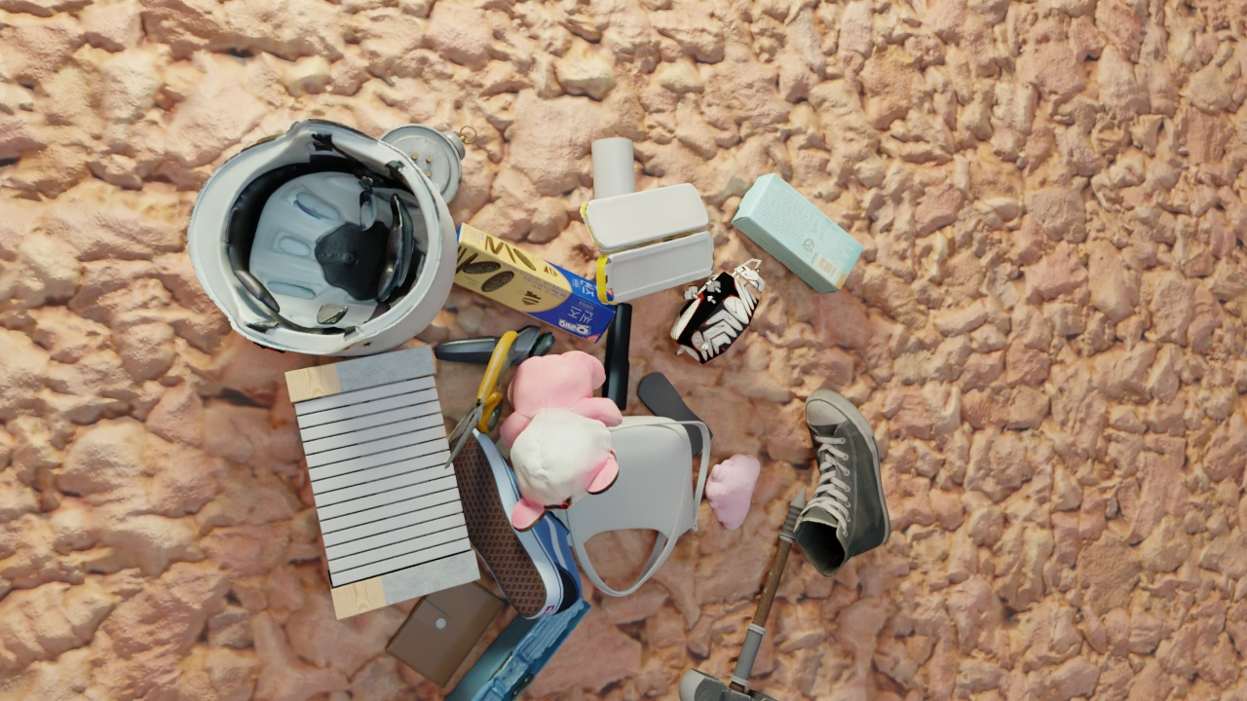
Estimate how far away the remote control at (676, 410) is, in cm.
115.8
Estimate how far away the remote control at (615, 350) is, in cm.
113.1
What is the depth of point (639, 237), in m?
1.083
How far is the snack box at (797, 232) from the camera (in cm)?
120.6
